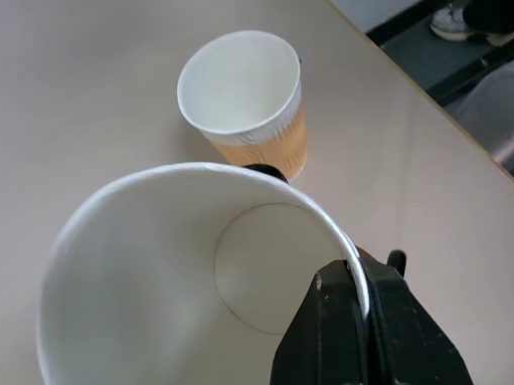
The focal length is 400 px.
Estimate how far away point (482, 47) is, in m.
1.083
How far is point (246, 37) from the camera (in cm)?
23.5
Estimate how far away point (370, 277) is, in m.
0.076
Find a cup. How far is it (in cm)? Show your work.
Pixel: (238, 85)
Edges: (179, 105), (301, 105)
Size in pixels = 301 − 179 = 122 px
True size ≈ 7.0 cm
Depth = focal length × true size ÷ size in pixels = 400 × 7.0 ÷ 122 = 23.0 cm
